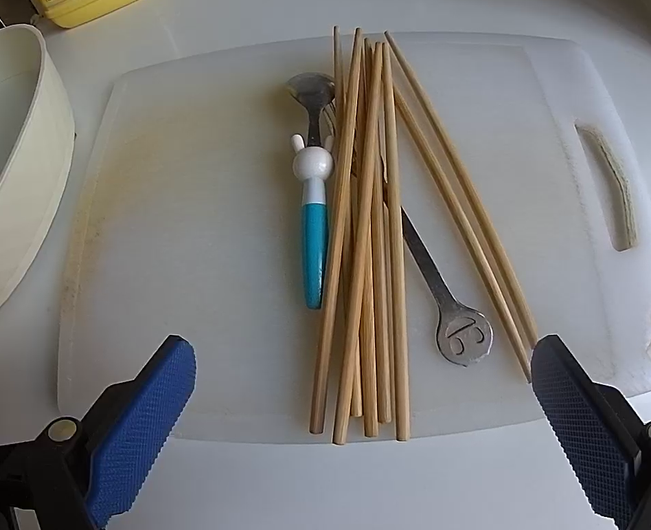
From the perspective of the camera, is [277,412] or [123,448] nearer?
[123,448]

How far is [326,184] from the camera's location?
23.0 cm

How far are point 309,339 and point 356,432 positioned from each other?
0.05 meters

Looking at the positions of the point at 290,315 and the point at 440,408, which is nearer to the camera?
the point at 440,408

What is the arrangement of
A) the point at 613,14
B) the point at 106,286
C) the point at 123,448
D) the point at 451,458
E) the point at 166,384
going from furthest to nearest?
the point at 613,14
the point at 106,286
the point at 451,458
the point at 166,384
the point at 123,448

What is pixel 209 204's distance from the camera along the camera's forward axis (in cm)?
24.9

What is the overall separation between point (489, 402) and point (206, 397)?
5.80 inches

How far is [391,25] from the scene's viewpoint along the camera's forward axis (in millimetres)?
298

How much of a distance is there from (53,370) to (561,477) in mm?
314

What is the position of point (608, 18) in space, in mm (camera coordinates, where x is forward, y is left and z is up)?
(287, -270, 235)

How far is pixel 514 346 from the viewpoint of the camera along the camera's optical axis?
200 mm

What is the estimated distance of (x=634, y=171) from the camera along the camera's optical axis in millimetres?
227

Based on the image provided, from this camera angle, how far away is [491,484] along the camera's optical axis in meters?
0.18

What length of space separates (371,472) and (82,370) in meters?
0.18

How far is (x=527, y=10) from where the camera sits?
0.29 m

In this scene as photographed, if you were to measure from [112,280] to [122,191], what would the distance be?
0.06 metres

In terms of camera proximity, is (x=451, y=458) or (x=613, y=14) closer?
(x=451, y=458)

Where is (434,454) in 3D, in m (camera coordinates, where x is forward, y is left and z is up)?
(0.193, -0.053, -0.097)

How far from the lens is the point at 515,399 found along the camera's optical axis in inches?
7.68

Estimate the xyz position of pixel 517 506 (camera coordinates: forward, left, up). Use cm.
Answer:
(17.9, -9.6, -12.9)

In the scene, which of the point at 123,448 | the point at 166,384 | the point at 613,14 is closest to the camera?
the point at 123,448

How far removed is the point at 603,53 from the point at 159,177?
36.9 centimetres

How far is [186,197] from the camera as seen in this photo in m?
0.25
